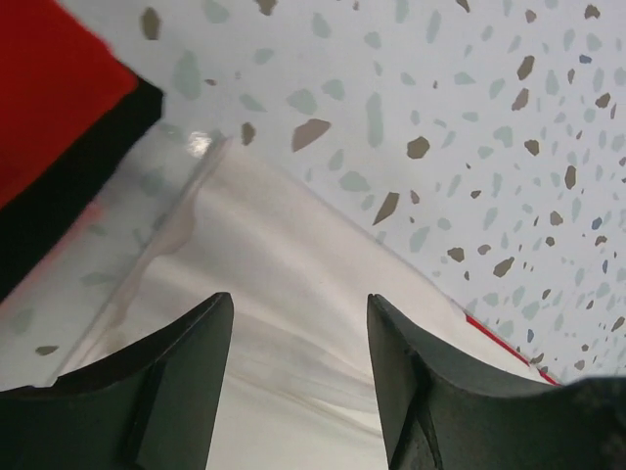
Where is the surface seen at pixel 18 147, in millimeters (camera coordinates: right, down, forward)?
(-72, -22, 90)

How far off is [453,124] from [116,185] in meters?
0.212

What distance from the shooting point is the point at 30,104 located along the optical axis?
88mm

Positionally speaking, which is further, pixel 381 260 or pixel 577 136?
pixel 577 136

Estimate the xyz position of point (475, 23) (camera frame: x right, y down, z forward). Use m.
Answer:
(0.104, -0.143, 0.251)

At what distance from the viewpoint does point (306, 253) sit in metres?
0.235

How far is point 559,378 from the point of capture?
1.320ft

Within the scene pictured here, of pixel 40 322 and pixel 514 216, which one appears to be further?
pixel 514 216

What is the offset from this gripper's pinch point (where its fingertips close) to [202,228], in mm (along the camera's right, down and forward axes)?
(-54, -30, 56)

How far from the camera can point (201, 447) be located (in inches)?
4.23

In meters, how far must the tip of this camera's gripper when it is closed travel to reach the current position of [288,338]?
0.103

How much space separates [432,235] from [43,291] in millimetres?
236

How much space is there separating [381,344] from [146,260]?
0.447 feet

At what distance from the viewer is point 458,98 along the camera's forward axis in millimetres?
259

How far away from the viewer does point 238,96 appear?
197 mm

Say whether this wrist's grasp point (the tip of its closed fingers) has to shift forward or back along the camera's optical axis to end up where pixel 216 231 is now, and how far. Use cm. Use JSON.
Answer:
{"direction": "forward", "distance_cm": 5.9}

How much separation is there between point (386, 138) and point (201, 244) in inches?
5.12

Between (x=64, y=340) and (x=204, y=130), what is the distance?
126mm

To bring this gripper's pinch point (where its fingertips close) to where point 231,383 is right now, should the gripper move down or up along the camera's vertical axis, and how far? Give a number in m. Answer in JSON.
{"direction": "down", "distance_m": 0.065}

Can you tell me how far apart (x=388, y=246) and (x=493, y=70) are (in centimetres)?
14.4

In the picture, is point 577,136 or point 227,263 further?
point 577,136

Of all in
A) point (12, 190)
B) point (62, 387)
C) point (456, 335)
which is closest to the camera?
point (62, 387)

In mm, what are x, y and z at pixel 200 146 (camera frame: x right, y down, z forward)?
(-61, -47, 195)

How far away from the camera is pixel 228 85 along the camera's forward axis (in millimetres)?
194

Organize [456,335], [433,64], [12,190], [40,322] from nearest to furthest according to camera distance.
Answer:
1. [12,190]
2. [40,322]
3. [433,64]
4. [456,335]

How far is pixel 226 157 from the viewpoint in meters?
0.201

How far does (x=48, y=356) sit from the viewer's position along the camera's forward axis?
0.186m
